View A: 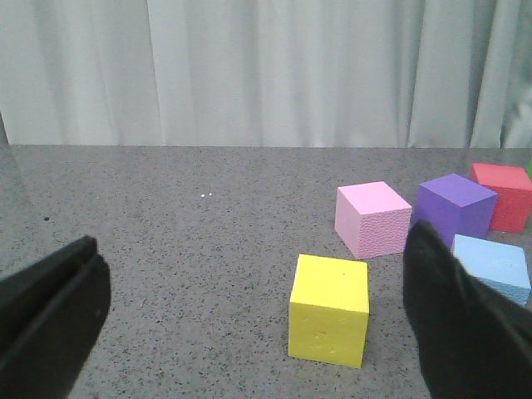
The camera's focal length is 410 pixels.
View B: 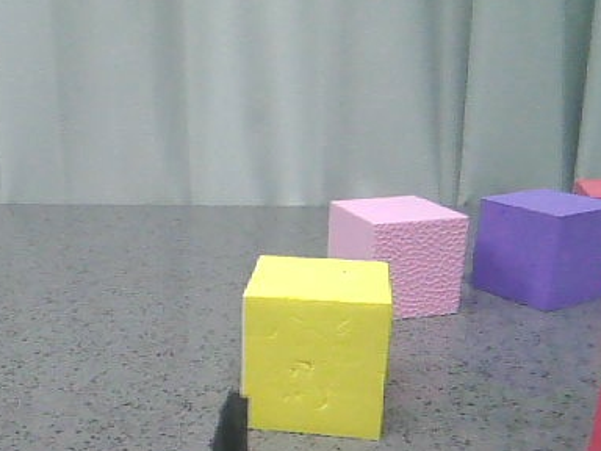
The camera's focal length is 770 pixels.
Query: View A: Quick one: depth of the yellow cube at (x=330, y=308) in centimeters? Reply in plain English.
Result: That's 31.2 centimeters.
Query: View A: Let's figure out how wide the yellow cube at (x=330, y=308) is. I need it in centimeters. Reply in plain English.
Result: 5.9 centimeters or so.
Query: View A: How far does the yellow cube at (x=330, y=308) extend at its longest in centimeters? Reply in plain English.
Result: My estimate is 8.4 centimeters.
